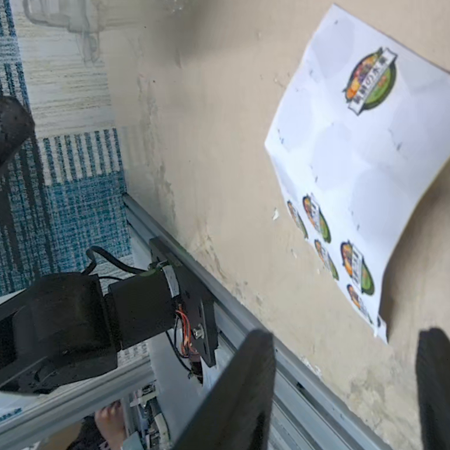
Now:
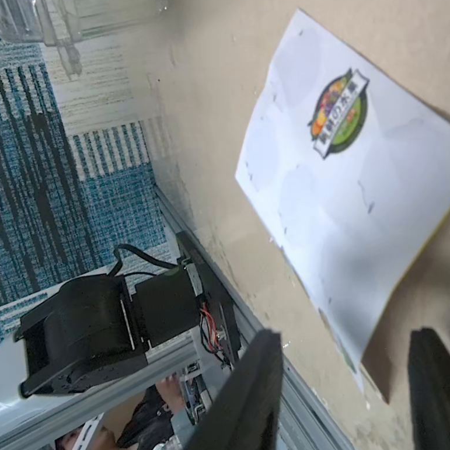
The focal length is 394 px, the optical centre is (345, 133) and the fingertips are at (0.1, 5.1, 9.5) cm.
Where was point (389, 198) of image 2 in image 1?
[414, 138]
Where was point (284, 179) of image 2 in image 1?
[319, 136]
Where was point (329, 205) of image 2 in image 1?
[362, 148]
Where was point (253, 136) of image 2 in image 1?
[287, 106]
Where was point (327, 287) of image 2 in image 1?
[357, 217]
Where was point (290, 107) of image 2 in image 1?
[326, 79]
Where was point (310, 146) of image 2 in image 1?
[345, 106]
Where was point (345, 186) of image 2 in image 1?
[377, 133]
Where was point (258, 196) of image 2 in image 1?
[288, 156]
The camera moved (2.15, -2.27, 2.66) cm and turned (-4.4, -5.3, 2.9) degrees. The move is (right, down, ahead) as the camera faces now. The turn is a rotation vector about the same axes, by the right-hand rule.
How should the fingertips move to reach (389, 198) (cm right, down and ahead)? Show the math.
Same point in image 1: (414, 138)
Lens distortion: small
Without the rotation = (414, 138) rotated by (4.4, 5.3, -2.9) degrees = (452, 103)
Parallax in y = 103 − 198 = -95 px
Pixels from centre = 103 − 133 = -30 px
Depth = (focal length × move down − pixels from centre × move ahead) ÷ parallax = (394 × (-2.27) − (-30) × 2.66) ÷ (-95) = (-894.38 − (-79.8)) ÷ (-95) = -814.58 ÷ (-95) = 8.6 cm
Right of the camera = (x − centre x) × depth ÷ focal length = (389 − 345) × 8.6 ÷ 394 = 1.0 cm
Down from the camera = (y − centre y) × depth ÷ focal length = (198 − 133) × 8.6 ÷ 394 = 1.4 cm
Offset = (right, down, depth) − fingertips = (1.0, 1.4, 8.6) − (0.1, 5.1, 9.5) = (0.9, -3.7, -0.9) cm
Between the fingers? no
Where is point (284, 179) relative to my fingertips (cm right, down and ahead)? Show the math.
Same point in image 1: (319, 136)
Lens distortion: small
Without the rotation = (319, 136) rotated by (4.4, 5.3, -2.9) degrees = (355, 106)
Parallax in y = 106 − 179 = -73 px
Pixels from centre = 106 − 133 = -27 px
Depth = (focal length × move down − pixels from centre × move ahead) ÷ parallax = (394 × (-2.27) − (-27) × 2.66) ÷ (-73) = (-894.38 − (-71.82)) ÷ (-73) = -822.56 ÷ (-73) = 11.3 cm
Right of the camera = (x − centre x) × depth ÷ focal length = (284 − 345) × 11.3 ÷ 394 = -1.7 cm
Down from the camera = (y − centre y) × depth ÷ focal length = (179 − 133) × 11.3 ÷ 394 = 1.3 cm
Offset = (right, down, depth) − fingertips = (-1.7, 1.3, 11.3) − (0.1, 5.1, 9.5) = (-1.8, -3.8, 1.8) cm
Between the fingers? no
